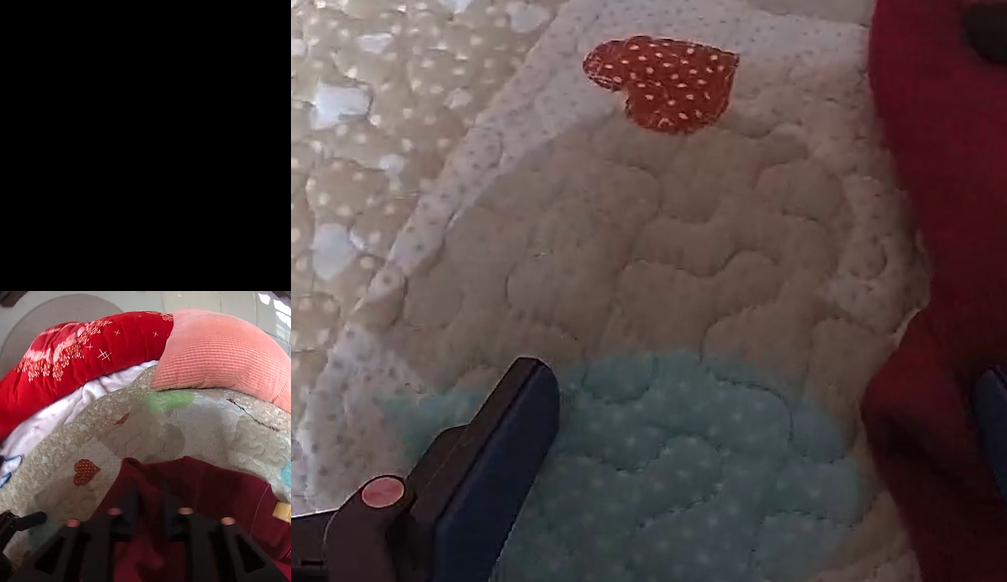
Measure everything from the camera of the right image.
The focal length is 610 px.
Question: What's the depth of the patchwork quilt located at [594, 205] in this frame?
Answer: 5.7 in

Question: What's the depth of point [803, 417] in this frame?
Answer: 4.8 in

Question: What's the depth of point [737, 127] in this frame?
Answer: 6.4 in

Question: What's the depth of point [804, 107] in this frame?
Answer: 6.6 in

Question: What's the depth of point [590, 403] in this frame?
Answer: 4.8 in

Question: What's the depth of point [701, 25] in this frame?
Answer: 7.2 in

